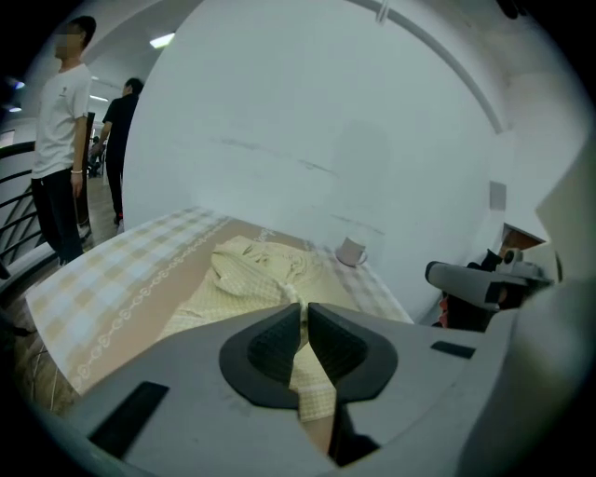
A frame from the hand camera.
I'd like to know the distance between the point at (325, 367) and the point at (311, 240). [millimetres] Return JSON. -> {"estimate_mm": 504}
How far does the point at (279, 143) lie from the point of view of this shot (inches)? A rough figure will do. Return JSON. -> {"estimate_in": 17}
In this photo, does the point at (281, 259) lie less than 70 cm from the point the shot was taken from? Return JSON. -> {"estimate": true}
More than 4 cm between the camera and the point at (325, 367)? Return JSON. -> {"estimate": true}
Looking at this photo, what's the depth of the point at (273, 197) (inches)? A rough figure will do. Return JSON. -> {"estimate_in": 20}
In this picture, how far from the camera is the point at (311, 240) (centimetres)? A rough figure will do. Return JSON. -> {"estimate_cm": 58}
